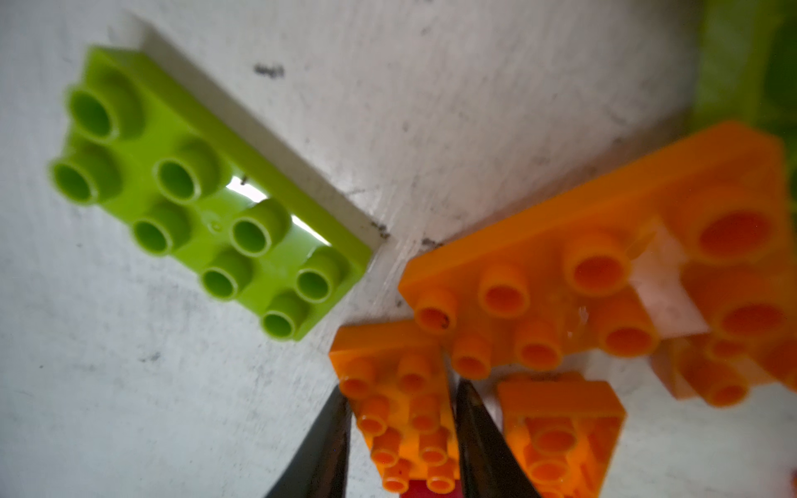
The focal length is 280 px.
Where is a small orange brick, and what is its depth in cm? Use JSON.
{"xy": [397, 405], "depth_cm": 8.6}
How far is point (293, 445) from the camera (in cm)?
11.8
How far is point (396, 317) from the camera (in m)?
0.086
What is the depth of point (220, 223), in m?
0.063
